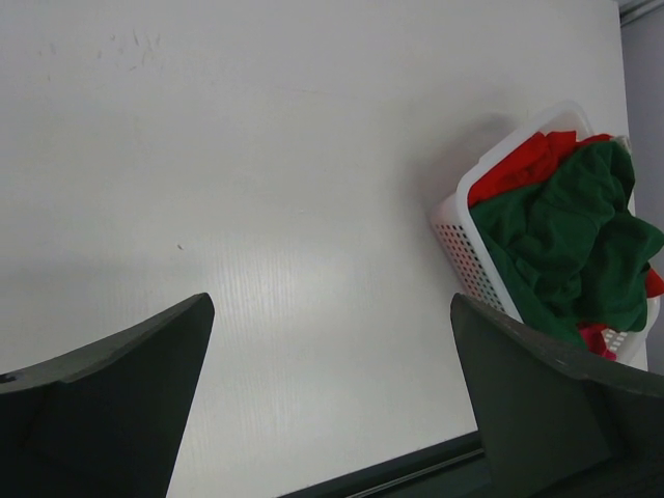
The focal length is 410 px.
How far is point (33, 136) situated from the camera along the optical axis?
35.1cm

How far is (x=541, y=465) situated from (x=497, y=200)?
435mm

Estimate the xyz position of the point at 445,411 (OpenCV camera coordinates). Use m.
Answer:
(0.147, 0.205, 0.534)

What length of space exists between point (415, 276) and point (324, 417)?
204 mm

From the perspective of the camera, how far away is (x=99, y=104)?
0.374 metres

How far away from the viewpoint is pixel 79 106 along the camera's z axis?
14.44 inches

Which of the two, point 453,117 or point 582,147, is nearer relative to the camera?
point 582,147

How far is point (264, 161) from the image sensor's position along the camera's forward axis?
440 mm

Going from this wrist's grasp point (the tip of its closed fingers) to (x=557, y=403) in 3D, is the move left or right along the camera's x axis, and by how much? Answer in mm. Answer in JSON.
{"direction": "right", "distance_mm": 45}

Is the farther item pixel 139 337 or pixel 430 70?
pixel 430 70

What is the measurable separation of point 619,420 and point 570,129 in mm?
566

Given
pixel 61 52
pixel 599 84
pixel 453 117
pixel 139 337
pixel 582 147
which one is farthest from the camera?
pixel 599 84

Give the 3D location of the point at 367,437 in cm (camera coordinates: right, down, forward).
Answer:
(4.0, 21.6, 48.1)

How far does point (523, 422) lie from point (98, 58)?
0.445m

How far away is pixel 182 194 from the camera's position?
402 millimetres

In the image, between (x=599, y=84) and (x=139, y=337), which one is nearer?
(x=139, y=337)

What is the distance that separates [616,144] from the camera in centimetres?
48.8

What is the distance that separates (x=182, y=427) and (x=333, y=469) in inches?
15.42

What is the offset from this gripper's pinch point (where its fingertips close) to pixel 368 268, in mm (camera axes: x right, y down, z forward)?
(43, -2, 343)

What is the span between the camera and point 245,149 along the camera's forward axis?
43.2 cm

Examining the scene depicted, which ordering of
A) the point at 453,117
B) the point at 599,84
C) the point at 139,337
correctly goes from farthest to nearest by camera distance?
1. the point at 599,84
2. the point at 453,117
3. the point at 139,337

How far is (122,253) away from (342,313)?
0.239 meters

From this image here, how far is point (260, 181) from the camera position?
43.8 centimetres

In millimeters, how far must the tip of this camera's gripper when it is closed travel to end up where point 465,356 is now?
50

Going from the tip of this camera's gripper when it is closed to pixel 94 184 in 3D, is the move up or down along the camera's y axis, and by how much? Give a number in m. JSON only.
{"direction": "up", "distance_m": 0.082}

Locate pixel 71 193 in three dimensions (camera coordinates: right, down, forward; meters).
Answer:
(-0.236, -0.056, 0.361)

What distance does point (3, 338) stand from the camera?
1.101ft
